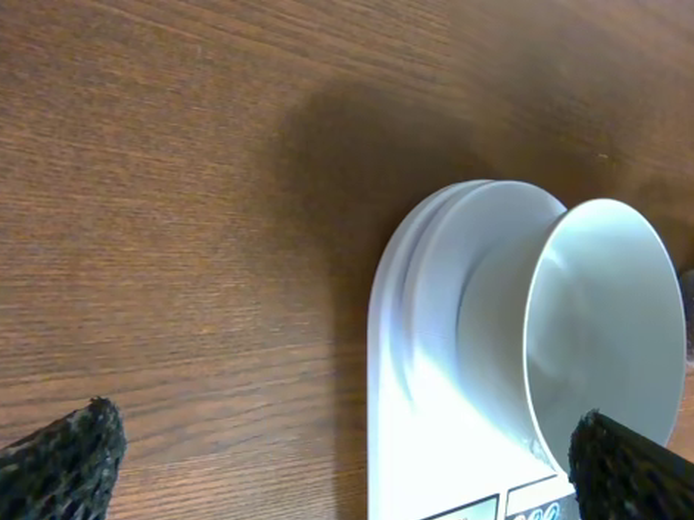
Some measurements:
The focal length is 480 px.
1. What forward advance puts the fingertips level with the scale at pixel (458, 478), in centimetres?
Roughly 9.0 cm.
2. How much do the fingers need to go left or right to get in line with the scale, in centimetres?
5.0 cm right.
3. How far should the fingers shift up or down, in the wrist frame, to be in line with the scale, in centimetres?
12.0 cm down.
